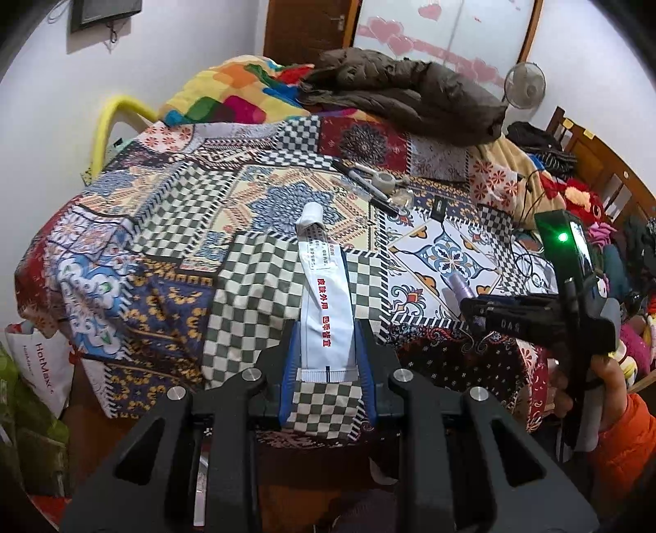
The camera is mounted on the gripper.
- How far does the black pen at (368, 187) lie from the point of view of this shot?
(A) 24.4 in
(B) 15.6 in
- B
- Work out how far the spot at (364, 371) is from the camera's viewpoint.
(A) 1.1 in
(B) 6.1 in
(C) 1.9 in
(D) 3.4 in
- D
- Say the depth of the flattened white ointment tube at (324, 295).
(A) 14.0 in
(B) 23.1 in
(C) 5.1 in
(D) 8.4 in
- C
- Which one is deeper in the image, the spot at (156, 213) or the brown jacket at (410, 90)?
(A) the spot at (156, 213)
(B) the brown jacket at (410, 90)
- B
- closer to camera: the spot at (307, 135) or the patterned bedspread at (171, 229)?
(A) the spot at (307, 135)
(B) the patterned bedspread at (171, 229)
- B
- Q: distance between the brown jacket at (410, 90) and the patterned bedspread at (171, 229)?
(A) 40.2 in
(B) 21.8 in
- B
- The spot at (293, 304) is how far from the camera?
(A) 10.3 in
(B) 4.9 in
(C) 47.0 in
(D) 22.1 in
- A
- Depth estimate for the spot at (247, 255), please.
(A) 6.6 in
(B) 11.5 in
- B
